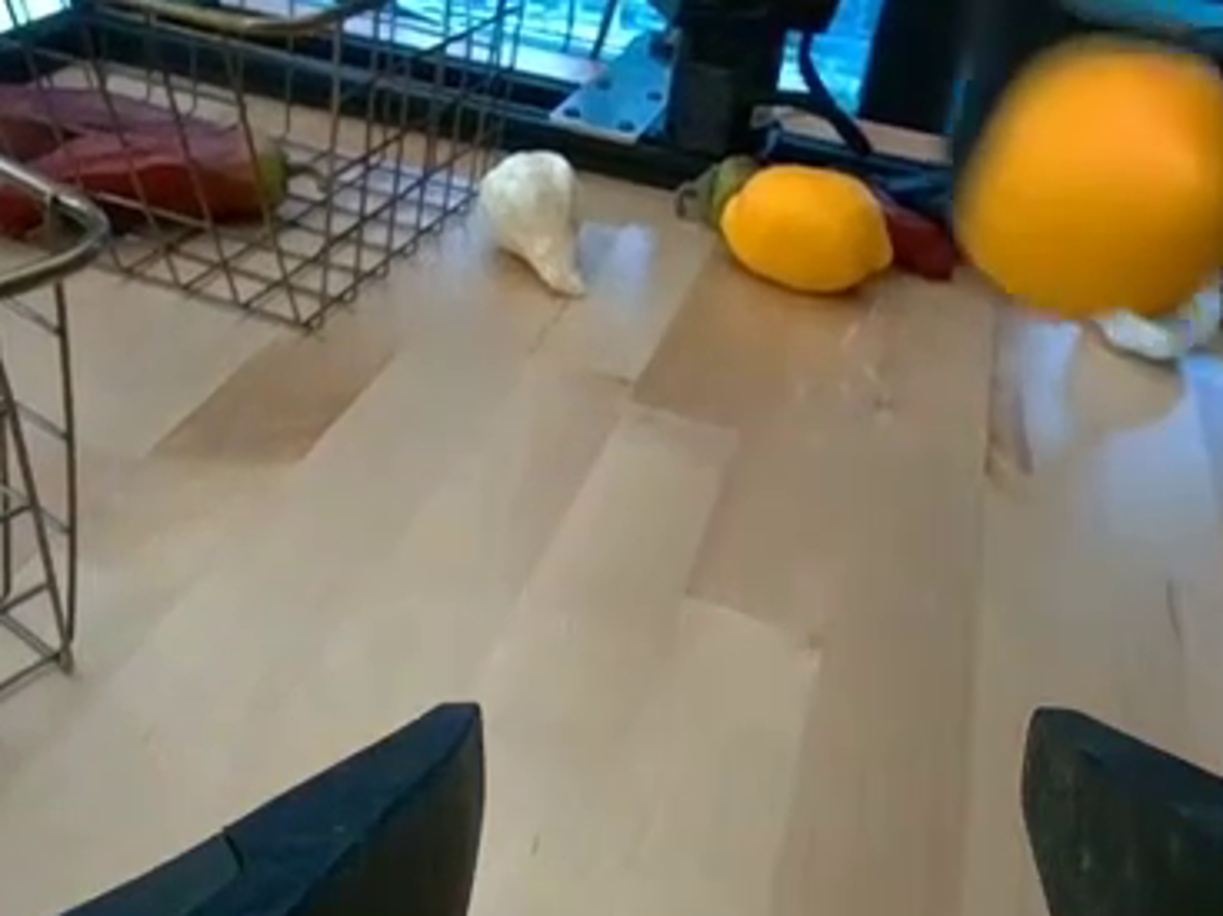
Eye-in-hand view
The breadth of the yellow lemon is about 3.1 inches.
